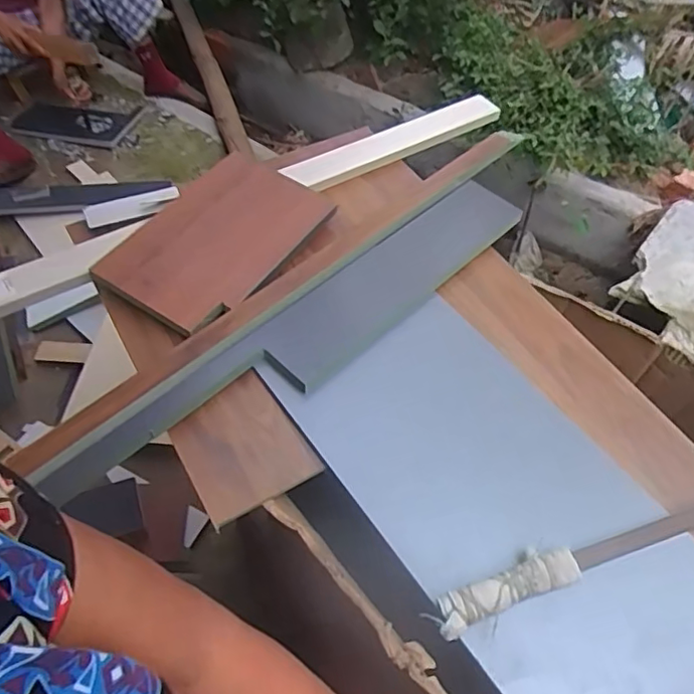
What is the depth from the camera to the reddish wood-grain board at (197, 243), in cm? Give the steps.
Opposite edges: (138, 308), (289, 179)
Real size across the line of sight ≈ 23.9 cm
Size in the image = √((289 - 138)² + (308 - 179)²) = 199 px
Focal length ≈ 590 px
Depth = focal length · real size / size in the image = 590 · 23.9 / 199 = 70.9 cm
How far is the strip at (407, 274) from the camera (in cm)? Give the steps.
Opposite edges: (276, 371), (499, 196)
Real size across the line of sight ≈ 33.9 cm
Size in the image = √((499 - 276)² + (371 - 196)²) = 283 px
Depth = focal length · real size / size in the image = 590 · 33.9 / 283 = 70.7 cm
